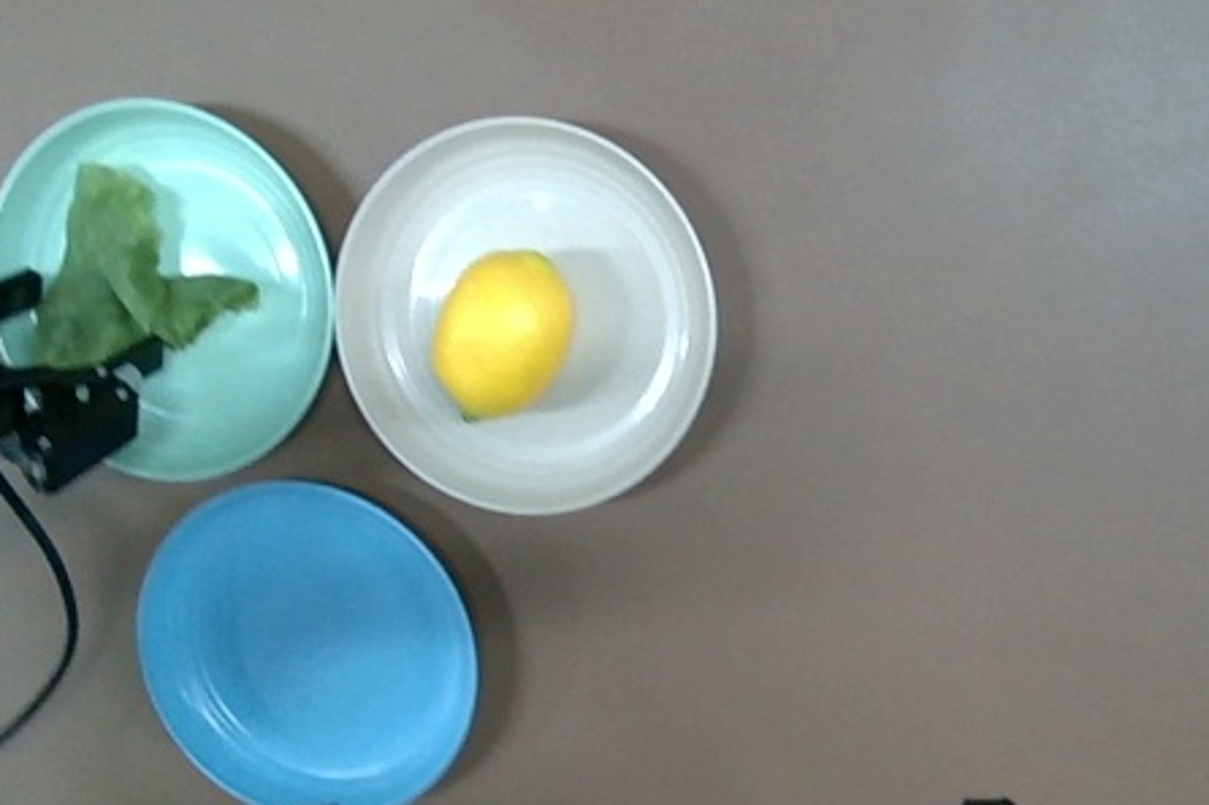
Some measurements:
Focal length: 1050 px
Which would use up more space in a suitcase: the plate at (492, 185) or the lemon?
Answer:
the plate
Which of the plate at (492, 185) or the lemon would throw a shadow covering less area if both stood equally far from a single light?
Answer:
the lemon
